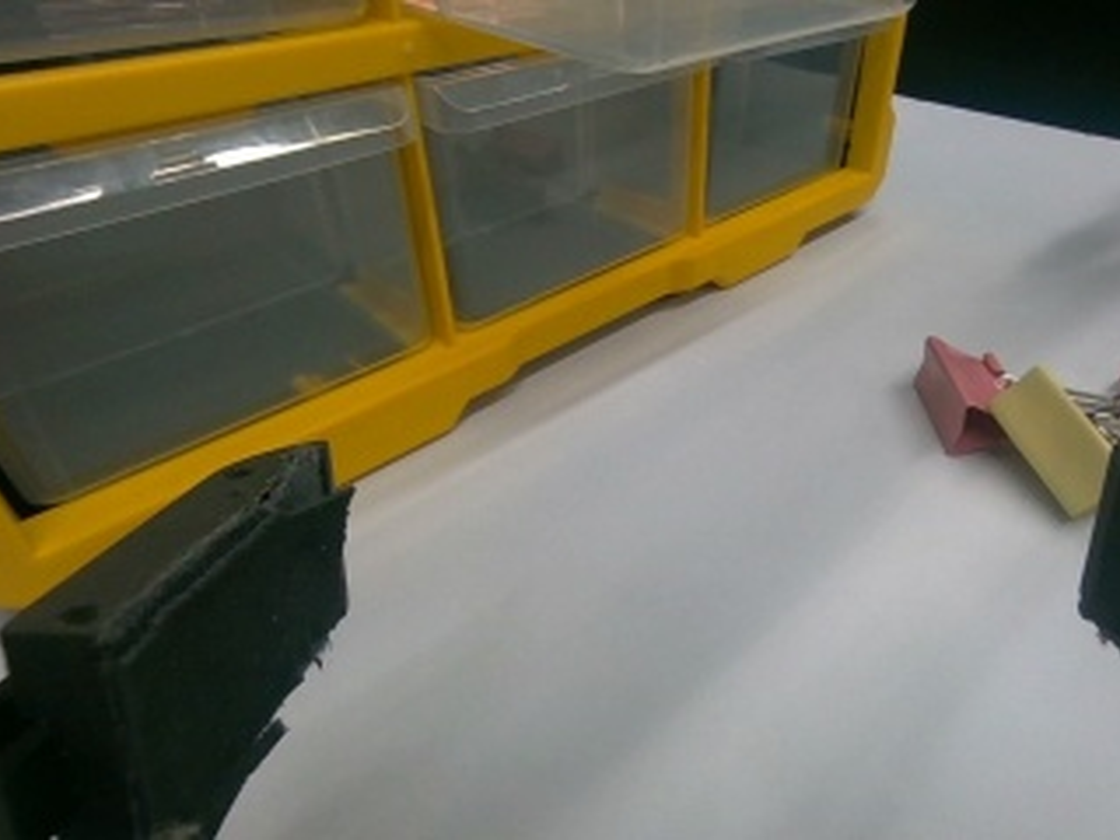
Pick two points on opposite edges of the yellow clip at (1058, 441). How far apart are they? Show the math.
Real size ≈ 2.0 cm
Endpoints: (1029, 464), (1088, 420)
Size in the image = √((1088 - 1029)² + (464 - 420)²) = 74 px
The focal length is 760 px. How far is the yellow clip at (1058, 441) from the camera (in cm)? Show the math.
Depth = focal length × real size / size in the image = 760 × 2.0 / 74 = 20.5 cm
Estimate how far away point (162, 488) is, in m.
0.197
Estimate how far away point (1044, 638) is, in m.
0.190
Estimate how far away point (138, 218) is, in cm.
17.0
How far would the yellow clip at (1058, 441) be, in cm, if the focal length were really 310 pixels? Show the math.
Depth = focal length × real size / size in the image = 310 × 2.0 / 74 = 8.4 cm
